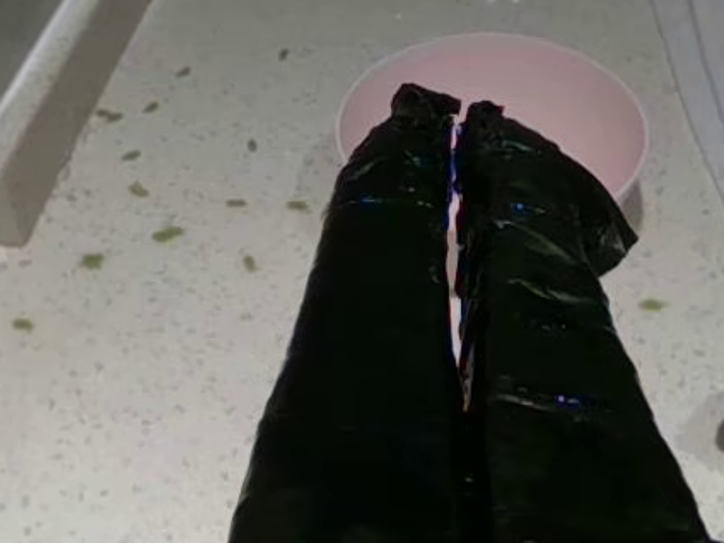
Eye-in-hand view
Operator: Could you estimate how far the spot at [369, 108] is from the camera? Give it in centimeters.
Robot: 44.9 cm
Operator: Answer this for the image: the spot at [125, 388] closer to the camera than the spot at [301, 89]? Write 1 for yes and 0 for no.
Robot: 1
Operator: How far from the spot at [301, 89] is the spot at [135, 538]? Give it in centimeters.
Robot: 23.5 cm
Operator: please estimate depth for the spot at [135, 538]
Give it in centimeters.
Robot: 35.4 cm
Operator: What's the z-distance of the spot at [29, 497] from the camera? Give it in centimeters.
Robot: 36.5 cm
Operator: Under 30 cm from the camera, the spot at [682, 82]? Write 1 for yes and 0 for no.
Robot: 0
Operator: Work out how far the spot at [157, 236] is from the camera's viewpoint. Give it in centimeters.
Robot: 44.8 cm
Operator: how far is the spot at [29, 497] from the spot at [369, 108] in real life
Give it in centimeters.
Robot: 19.5 cm
